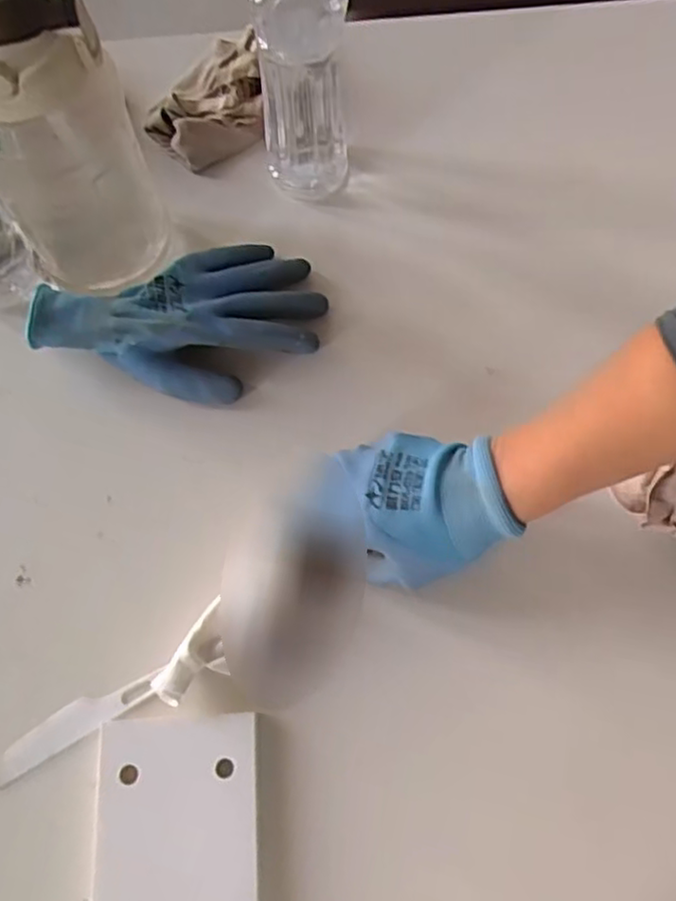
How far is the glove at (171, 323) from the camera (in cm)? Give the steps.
Edges: (26, 336), (309, 275)
Real size: about 22.1 cm
Apparent size = sqrt((309 - 26)^2 + (336 - 275)^2) = 289 px
Focal length: about 690 px
Distance = focal length * real size / apparent size = 690 * 22.1 / 289 = 52.8 cm
